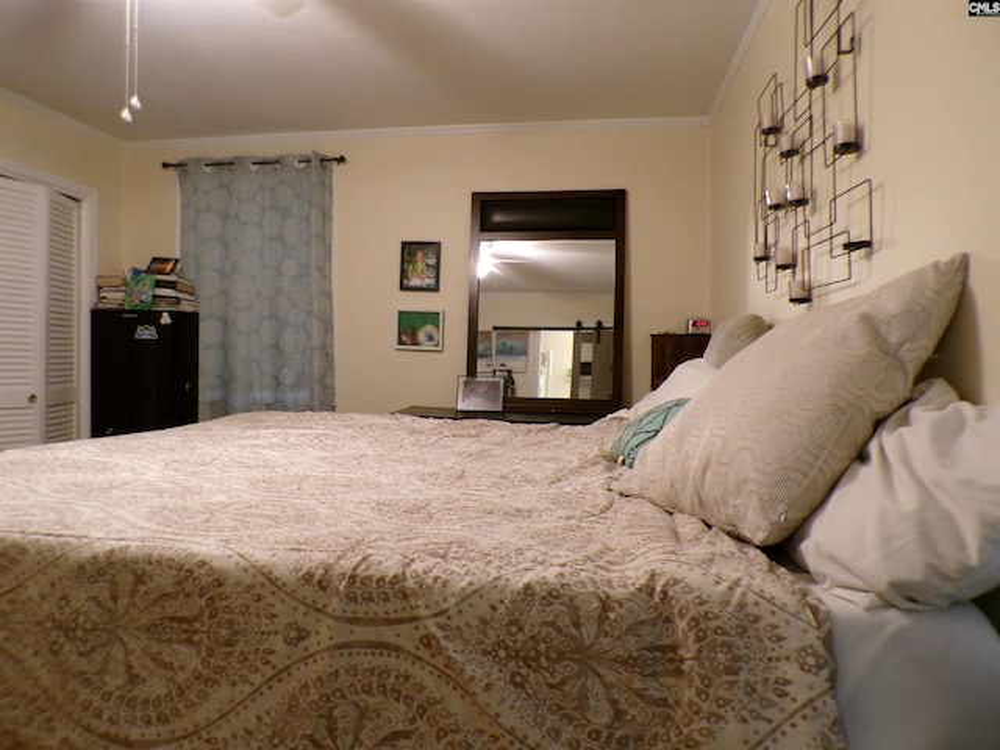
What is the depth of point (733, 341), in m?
2.061
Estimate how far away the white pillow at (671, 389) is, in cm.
189.6
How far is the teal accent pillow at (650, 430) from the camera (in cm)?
152.1
